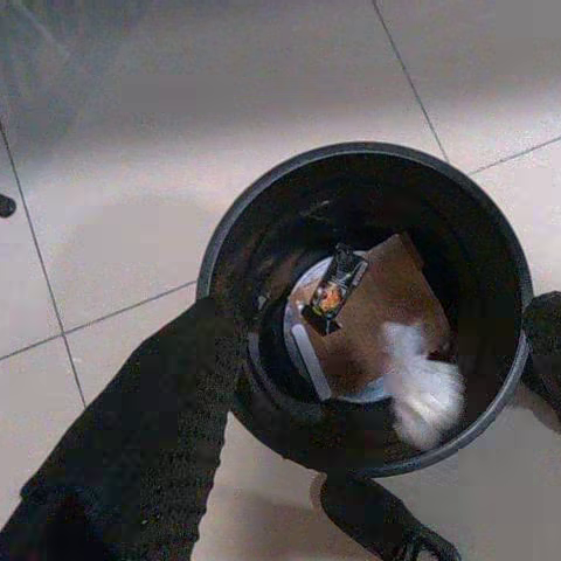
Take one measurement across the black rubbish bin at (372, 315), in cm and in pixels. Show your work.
Physical size ≈ 24.7 cm
Endpoints: (321, 148), (420, 468)
Size in pixels = √((420 − 321)² + (468 − 148)²) = 335 px
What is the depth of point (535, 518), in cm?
54.0
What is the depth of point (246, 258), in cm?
41.8
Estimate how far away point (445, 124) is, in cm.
63.0
